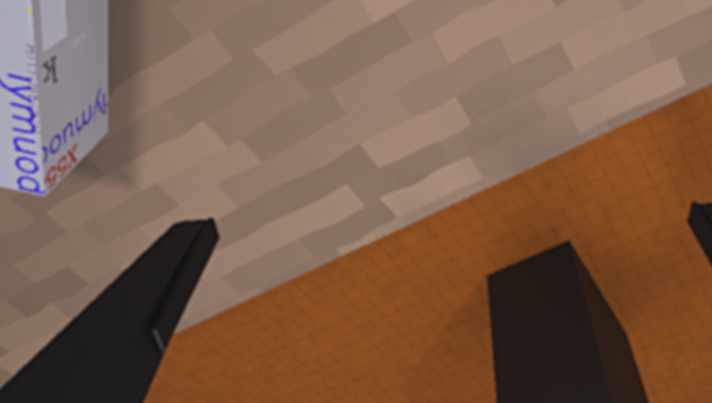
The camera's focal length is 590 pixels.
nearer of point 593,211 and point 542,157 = point 542,157
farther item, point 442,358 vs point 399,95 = point 442,358
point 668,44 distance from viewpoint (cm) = 25.8
